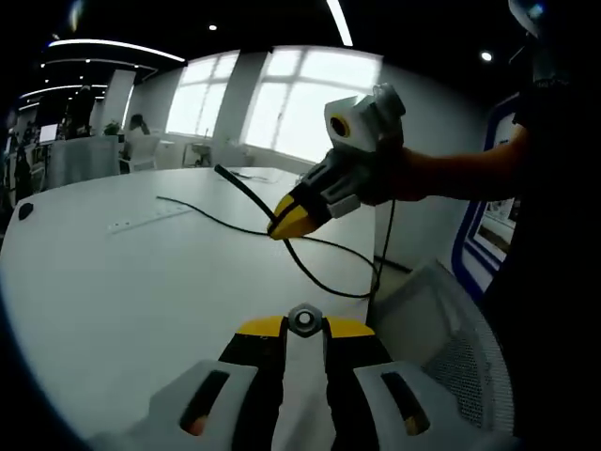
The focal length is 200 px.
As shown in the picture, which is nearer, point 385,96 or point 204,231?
point 385,96

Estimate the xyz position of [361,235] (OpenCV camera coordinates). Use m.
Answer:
(0.245, 0.032, 0.836)

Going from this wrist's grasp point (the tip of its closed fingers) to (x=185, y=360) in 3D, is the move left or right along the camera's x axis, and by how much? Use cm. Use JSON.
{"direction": "left", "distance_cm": 15.1}

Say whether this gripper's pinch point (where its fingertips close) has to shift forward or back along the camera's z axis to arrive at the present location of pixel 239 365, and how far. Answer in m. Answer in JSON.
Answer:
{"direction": "back", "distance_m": 0.059}

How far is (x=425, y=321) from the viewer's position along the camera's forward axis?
0.26m

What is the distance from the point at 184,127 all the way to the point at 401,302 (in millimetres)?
4630

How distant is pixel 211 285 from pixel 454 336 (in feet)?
1.31

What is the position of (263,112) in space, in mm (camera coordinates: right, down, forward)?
(-641, -1812, 2695)

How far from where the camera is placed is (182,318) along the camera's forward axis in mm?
230

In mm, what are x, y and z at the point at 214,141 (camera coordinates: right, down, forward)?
(-1600, -1543, 3051)

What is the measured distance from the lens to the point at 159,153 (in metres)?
2.62

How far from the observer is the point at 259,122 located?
9.060ft

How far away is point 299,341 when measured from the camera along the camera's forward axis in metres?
0.27

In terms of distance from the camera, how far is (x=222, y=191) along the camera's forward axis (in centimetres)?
85.8

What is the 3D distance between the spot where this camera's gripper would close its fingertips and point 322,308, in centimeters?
25.6

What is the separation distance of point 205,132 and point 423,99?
3655mm

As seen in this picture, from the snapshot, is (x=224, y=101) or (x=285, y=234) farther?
(x=224, y=101)

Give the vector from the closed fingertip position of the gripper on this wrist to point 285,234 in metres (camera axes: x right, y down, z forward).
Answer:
(-0.024, -0.052, 0.092)

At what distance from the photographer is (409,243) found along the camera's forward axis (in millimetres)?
2331

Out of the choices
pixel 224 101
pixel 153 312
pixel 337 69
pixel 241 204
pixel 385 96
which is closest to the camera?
pixel 385 96

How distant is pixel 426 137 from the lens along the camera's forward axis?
1.92 metres

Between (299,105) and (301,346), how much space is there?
115.96 inches

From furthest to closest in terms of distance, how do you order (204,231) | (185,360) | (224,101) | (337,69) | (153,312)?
(224,101) > (337,69) > (204,231) > (153,312) > (185,360)

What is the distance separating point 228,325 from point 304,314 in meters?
0.19

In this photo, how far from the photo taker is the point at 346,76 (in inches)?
83.08

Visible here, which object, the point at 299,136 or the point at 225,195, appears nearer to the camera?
the point at 225,195

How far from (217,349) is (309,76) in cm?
316.5
